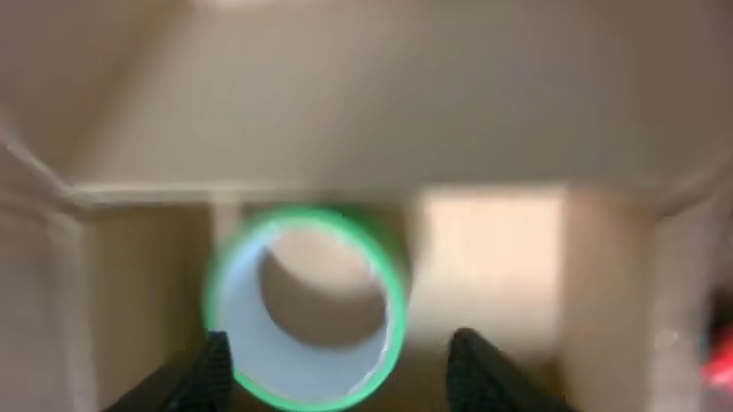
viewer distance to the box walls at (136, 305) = 18 centimetres
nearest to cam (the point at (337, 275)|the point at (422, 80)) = the point at (422, 80)
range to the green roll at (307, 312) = 25 centimetres
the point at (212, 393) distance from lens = 9 centimetres
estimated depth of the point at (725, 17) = 21 centimetres
